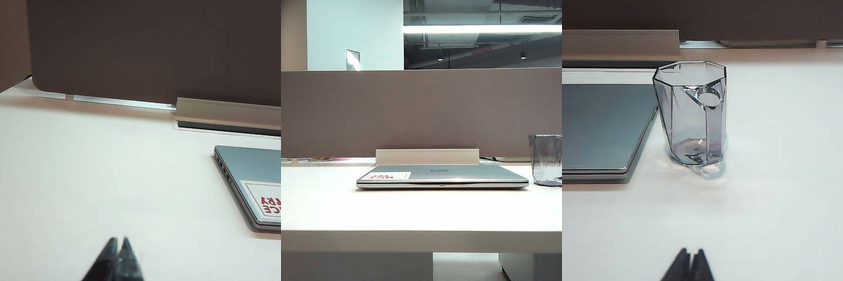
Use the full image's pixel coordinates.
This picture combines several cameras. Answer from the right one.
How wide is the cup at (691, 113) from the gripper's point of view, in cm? 7.0 cm
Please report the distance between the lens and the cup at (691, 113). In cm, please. 32.9 cm
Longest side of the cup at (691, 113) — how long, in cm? 12.2 cm
